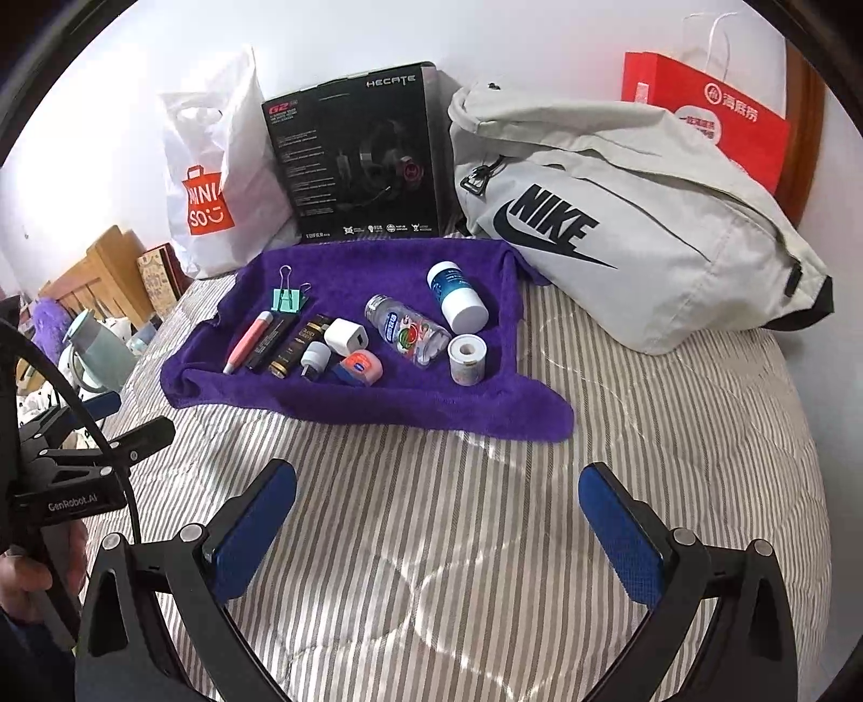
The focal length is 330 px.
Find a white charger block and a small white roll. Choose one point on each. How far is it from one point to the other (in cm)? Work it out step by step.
White charger block: at (346, 337), depth ≈ 28.0 cm
Small white roll: at (465, 349), depth ≈ 26.2 cm
Difference in the image plane ≈ 10.2 cm
Depth difference = 28.0 − 26.2 = 1.8 cm
Distance = √(difference in the image plane² + depth difference²) = √(10.2² + 1.8²) = 10.4 cm
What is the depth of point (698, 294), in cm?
19.3
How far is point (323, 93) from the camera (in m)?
0.270
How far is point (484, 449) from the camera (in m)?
0.238
